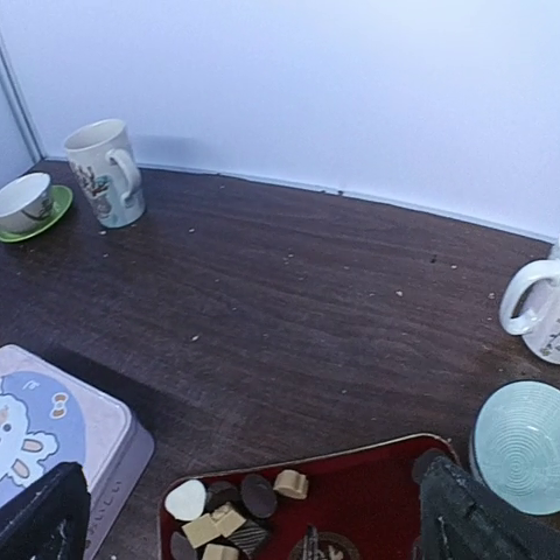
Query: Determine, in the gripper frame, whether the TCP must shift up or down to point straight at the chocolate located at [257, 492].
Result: In the gripper's frame, pointing straight at the chocolate located at [257, 492] requires the gripper to move down.
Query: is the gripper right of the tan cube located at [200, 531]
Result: Yes
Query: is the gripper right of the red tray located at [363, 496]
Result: No
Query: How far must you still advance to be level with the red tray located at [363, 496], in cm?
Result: The axial distance from the jaws to the red tray located at [363, 496] is 11.6 centimeters.
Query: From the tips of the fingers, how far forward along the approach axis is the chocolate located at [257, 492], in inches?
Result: Counting only the direction the gripper points, the chocolate located at [257, 492] is ahead of the jaw tips by 4.7 inches.
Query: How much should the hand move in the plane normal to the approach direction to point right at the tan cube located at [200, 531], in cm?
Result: To line the gripper up with the tan cube located at [200, 531] in its own frame, it should move 3.6 centimeters left and 18.5 centimeters down.
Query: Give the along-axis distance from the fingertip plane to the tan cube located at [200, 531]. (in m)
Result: Ignoring sideways offset, the tan cube located at [200, 531] is ahead of the fingertips along the gripper's pointing direction by 0.091 meters.
